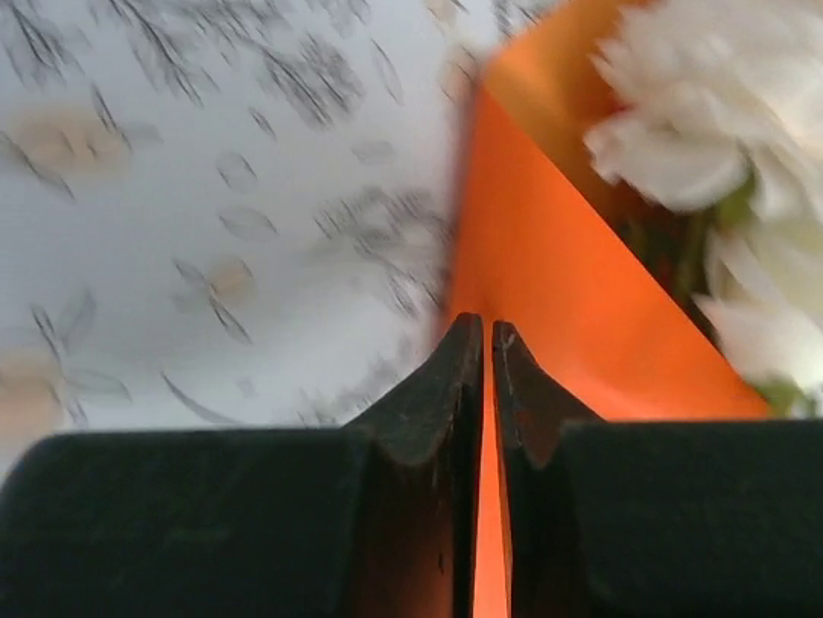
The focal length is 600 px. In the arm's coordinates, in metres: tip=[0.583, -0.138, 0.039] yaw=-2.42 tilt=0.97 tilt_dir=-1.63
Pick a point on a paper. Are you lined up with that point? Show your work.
Paper: at (563, 268)
Going straight down, the gripper lands at: (430, 309)
Gap right in the picture ≈ 0.025 m
Gap up in the picture ≈ 0.012 m
Picture right, in the arm's axes = (cos(yaw), sin(yaw)) = (cos(-2.42), sin(-2.42)) = (-0.751, -0.661)
Picture up, in the arm's axes = (-sin(yaw), cos(yaw)) = (0.661, -0.751)
Move = gap right × picture right + gap up × picture up = 0.025 × (-0.751, -0.661) + 0.012 × (0.661, -0.751) = (-0.011, -0.026) m
Goal = tip + move = (0.583, -0.138) + (-0.011, -0.026) = (0.572, -0.164) m
Distance to move = √((-0.011)² + (-0.026)²) = 0.028 m
Lined up (within 0.02 m)? 0.028 ≥ 0.02, so no
